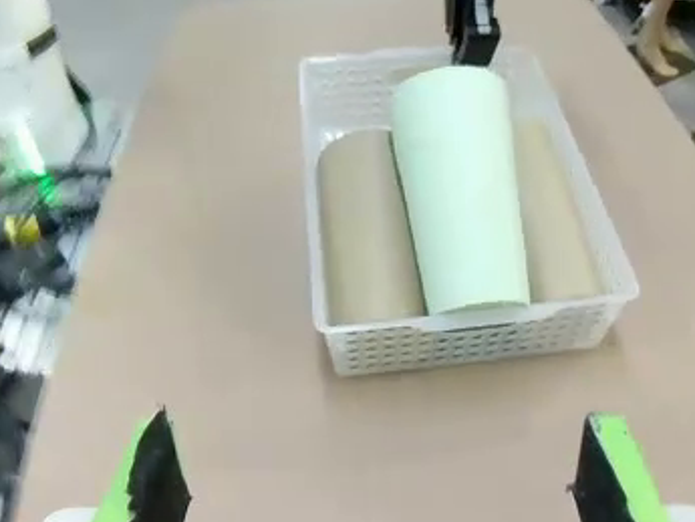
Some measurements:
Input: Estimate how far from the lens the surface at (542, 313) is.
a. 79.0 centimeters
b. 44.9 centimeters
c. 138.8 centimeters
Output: b. 44.9 centimeters
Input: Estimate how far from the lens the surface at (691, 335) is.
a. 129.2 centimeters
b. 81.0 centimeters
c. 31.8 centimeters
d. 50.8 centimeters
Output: d. 50.8 centimeters
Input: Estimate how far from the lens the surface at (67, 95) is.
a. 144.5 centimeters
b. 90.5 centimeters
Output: b. 90.5 centimeters
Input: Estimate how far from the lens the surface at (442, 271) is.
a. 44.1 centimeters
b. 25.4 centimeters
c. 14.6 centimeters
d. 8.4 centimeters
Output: a. 44.1 centimeters
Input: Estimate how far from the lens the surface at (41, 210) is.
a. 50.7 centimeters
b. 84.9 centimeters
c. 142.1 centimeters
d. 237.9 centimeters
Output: b. 84.9 centimeters
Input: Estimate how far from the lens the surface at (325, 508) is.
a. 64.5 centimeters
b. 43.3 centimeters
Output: b. 43.3 centimeters
